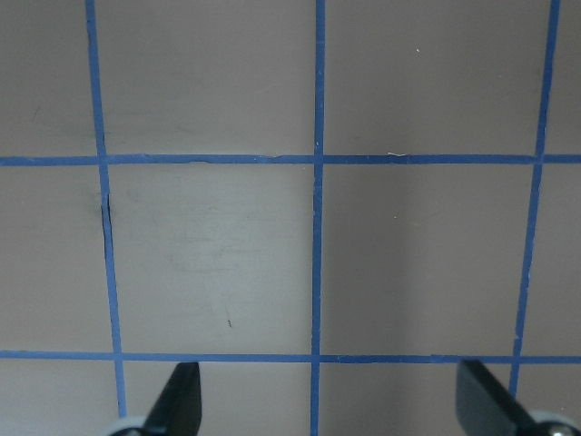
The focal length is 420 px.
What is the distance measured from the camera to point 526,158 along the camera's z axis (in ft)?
1.514

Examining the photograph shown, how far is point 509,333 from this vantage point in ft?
1.638

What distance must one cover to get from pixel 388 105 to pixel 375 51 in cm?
5.8

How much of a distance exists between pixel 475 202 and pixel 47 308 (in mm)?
517

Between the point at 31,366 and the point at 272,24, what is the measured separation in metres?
0.498

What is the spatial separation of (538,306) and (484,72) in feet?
0.908

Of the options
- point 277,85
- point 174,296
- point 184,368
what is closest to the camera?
point 184,368

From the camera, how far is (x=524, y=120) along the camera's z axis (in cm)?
45.4

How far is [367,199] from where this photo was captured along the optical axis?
47.3 cm

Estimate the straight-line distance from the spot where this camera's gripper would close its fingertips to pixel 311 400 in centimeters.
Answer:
39.7

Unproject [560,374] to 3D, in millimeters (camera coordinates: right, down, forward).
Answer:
(324, 192, 508)

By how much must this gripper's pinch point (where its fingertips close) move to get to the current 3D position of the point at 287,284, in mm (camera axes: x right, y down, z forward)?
(-20, 21, 333)

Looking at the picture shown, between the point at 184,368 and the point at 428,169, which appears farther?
the point at 428,169

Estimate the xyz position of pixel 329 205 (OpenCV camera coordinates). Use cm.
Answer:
(4.0, -1.3, 47.5)

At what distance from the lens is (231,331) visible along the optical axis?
19.89 inches

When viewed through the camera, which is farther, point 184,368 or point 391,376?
point 391,376

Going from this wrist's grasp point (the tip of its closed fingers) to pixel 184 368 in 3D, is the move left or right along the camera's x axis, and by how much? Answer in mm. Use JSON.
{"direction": "left", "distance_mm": 48}

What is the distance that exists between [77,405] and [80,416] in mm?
15

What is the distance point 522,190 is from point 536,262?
8.7cm

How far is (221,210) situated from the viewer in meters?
0.478

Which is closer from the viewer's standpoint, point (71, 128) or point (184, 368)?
point (184, 368)

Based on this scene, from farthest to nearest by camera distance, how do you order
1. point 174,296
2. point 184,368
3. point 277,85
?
point 174,296, point 277,85, point 184,368

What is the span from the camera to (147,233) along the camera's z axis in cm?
48.5

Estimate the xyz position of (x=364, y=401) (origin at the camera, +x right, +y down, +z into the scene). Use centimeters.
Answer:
(8.6, 22.8, 51.9)

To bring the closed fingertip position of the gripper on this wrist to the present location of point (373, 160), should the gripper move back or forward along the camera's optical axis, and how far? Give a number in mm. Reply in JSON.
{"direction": "forward", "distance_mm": 304}

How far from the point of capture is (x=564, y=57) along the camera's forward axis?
44.1 centimetres

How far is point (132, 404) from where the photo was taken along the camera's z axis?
526mm
